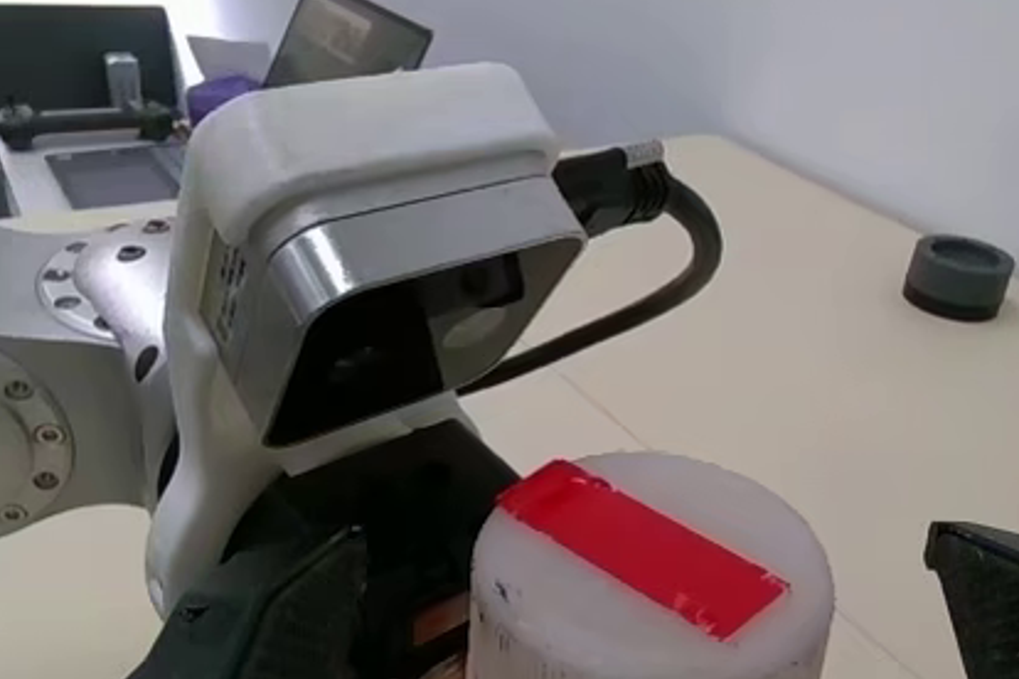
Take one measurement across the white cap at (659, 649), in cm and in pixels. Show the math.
Physical size ≈ 3.8 cm
Edge pixels: (472, 639), (823, 658)
Size in pixels = √((823 − 472)² + (658 − 639)²) = 352 px
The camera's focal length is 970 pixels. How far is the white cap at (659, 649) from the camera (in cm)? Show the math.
Depth = focal length × physical size / size in pixels = 970 × 3.8 / 352 = 10.5 cm
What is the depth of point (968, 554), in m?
0.096
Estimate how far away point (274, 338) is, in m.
0.115
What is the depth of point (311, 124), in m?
0.112
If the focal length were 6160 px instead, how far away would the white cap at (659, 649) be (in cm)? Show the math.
Depth = focal length × physical size / size in pixels = 6160 × 3.8 / 352 = 66.5 cm
